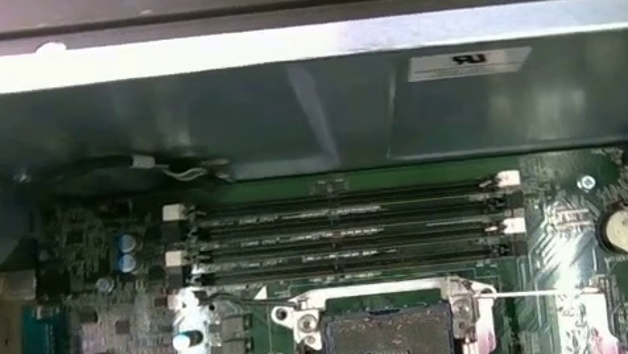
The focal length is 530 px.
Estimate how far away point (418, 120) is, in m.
0.18
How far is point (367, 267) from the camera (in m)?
0.24
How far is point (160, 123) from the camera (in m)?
0.16
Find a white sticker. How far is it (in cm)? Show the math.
Pixel: (491, 61)
Opposite edges: (409, 69), (525, 58)
Span in pixels = sqrt((525 - 409)^2 + (69 - 58)^2) = 117 px
Real span: about 3.0 cm
Depth = focal length * real span / span in pixels = 530 * 3.0 / 117 = 13.6 cm
